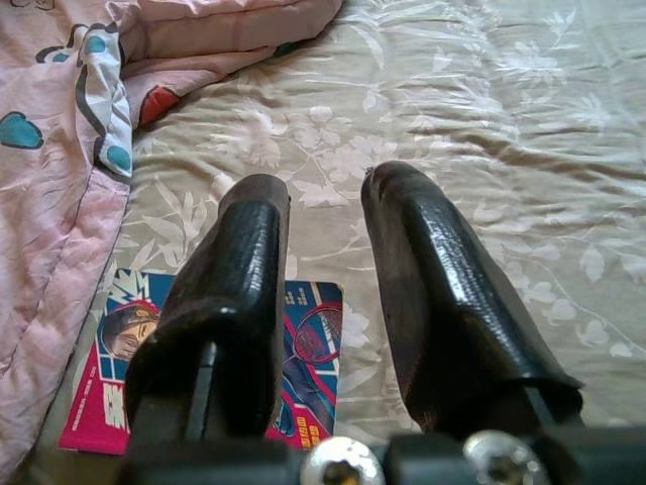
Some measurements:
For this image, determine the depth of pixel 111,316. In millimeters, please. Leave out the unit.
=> 355
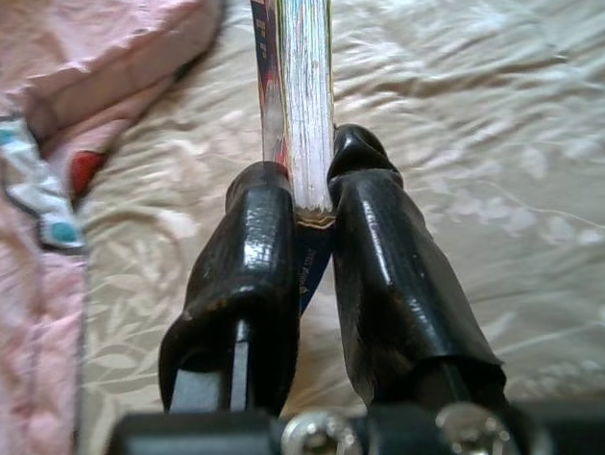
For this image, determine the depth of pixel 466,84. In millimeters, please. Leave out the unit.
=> 418
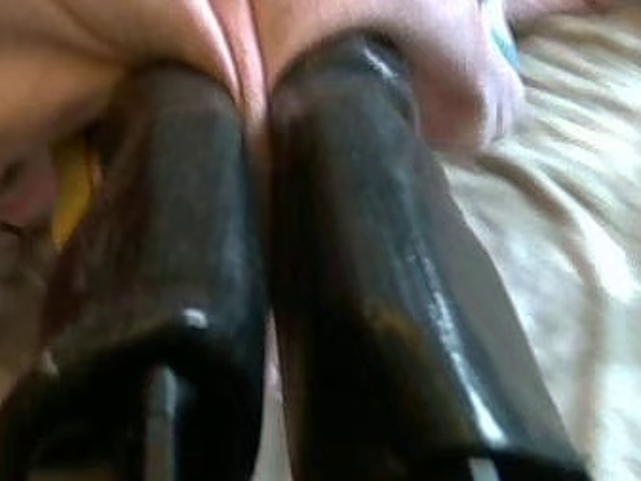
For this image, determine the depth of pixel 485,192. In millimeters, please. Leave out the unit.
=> 450
